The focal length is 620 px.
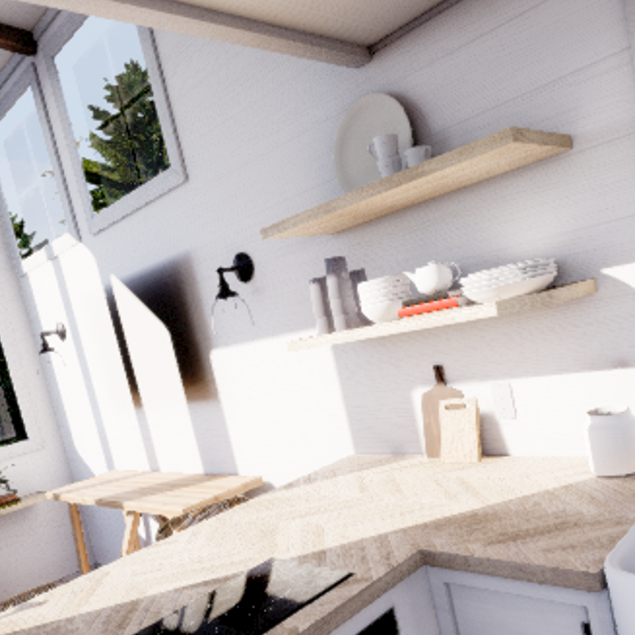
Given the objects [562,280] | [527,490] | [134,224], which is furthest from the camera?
[134,224]

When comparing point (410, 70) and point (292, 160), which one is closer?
point (410, 70)

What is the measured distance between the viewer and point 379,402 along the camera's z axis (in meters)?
2.58

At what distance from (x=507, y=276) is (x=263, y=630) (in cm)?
112

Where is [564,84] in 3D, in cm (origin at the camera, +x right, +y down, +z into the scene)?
(73, -68, 185)

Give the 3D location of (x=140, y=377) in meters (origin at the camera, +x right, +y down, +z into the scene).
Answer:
(-1.11, 0.41, 4.06)

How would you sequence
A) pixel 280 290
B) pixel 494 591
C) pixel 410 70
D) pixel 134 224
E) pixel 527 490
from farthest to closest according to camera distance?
pixel 134 224 > pixel 280 290 > pixel 410 70 > pixel 527 490 > pixel 494 591

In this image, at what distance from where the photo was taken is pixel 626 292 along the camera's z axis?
1782 millimetres

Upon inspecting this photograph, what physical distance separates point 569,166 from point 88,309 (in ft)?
11.4

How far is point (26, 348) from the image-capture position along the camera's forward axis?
203 inches

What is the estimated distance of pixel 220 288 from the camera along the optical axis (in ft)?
9.78

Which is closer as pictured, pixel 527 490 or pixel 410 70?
pixel 527 490

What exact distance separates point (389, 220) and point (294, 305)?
68 centimetres

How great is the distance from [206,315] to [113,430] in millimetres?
1601

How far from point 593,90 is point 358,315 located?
1068 mm

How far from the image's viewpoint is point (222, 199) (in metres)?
3.14

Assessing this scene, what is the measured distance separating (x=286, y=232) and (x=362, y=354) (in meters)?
0.62

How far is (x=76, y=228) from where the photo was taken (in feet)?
14.1

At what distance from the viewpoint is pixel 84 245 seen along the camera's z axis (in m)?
4.29

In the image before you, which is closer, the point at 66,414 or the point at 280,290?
the point at 280,290

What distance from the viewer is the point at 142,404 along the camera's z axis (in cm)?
411

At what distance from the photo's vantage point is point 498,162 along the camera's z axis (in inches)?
72.0

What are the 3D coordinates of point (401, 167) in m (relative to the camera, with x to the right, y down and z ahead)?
(0.29, -0.50, 2.16)
